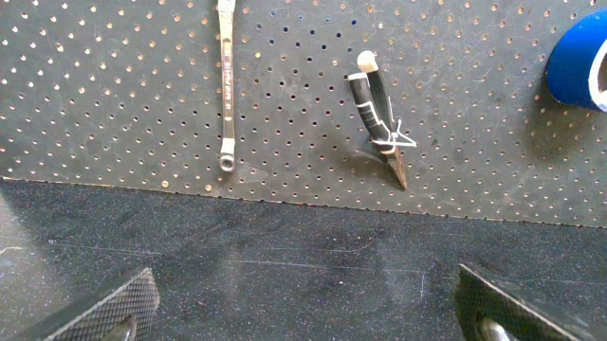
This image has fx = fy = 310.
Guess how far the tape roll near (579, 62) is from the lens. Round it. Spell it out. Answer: twenty-eight centimetres
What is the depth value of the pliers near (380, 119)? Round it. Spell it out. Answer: twenty-nine centimetres
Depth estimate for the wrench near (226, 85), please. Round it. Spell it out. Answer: thirty-one centimetres
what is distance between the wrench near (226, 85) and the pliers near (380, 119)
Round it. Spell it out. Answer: sixteen centimetres
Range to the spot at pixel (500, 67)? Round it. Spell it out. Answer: thirty-one centimetres
